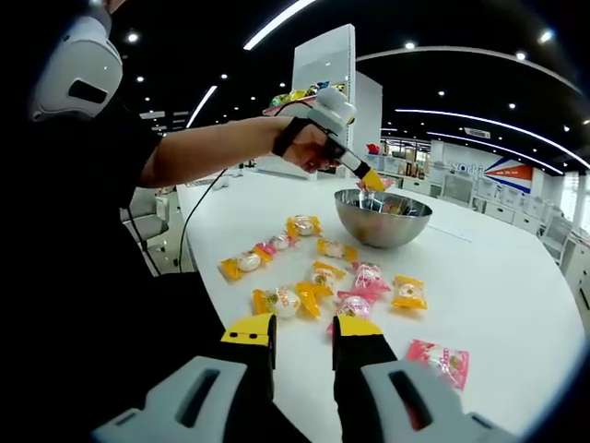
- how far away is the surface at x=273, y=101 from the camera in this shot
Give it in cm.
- 142.0 cm.
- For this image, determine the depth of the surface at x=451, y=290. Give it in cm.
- 22.4 cm.
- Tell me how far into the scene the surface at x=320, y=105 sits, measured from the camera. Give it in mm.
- 283 mm.
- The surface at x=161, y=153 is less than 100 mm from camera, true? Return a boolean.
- False
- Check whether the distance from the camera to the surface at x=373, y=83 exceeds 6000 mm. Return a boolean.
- False
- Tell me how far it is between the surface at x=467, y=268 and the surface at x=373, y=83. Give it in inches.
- 155.2 in.
